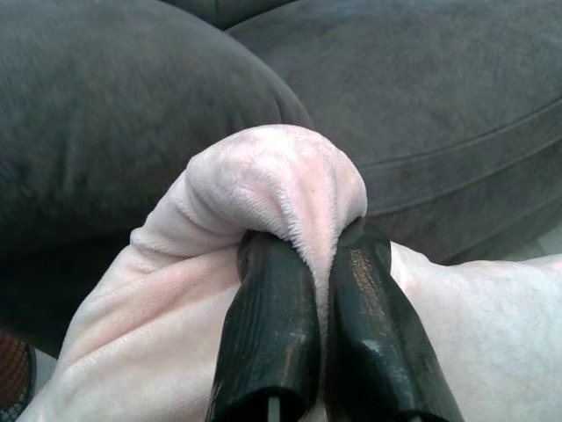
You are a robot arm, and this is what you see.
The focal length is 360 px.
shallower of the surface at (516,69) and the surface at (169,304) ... The surface at (169,304)
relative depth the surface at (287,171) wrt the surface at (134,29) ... -0.112 metres
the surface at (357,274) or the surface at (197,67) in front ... The surface at (357,274)
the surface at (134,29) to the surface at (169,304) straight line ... 0.153 metres
